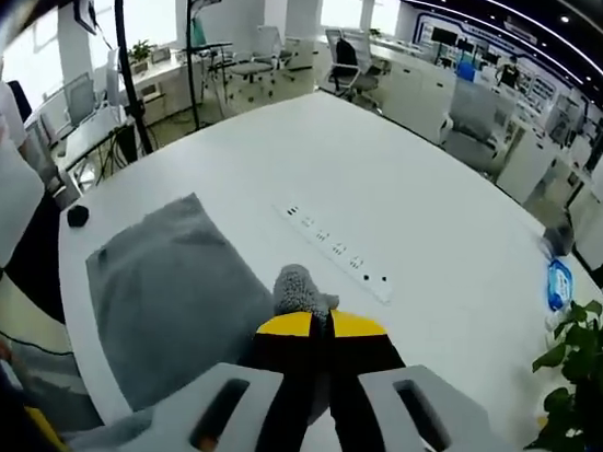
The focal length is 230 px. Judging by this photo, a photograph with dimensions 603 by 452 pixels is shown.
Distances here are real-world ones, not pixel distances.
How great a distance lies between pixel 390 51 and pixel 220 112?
2545mm

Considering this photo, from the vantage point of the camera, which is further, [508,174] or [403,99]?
[403,99]

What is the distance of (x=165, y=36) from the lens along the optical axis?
98.33 inches

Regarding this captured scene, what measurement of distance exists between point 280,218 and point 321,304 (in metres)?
0.361

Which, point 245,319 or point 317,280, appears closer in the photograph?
point 245,319

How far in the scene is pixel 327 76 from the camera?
1.942 m

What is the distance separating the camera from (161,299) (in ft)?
1.125

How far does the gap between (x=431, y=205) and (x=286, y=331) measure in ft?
1.798

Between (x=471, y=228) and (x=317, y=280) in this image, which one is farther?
(x=471, y=228)

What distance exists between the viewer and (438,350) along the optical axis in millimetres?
302

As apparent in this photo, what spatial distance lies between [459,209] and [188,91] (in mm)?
3053

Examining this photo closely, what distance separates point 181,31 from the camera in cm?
260.2

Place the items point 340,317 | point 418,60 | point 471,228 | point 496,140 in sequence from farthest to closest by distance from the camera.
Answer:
1. point 418,60
2. point 496,140
3. point 471,228
4. point 340,317

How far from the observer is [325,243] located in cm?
43.9

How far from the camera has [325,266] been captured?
40.9cm

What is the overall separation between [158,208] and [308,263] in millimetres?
373

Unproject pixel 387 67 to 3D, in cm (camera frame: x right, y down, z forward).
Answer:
(99.2, -184.3, 208.8)

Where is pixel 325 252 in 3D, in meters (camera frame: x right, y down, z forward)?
(0.045, 0.049, 0.427)

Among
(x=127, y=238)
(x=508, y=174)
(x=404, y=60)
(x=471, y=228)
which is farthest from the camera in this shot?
(x=404, y=60)

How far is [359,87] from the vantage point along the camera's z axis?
194.6 centimetres

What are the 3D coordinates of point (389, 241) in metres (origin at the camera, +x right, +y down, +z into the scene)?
(0.177, 0.033, 0.445)

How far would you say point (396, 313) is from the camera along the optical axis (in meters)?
0.352

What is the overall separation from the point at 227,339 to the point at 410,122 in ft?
8.816
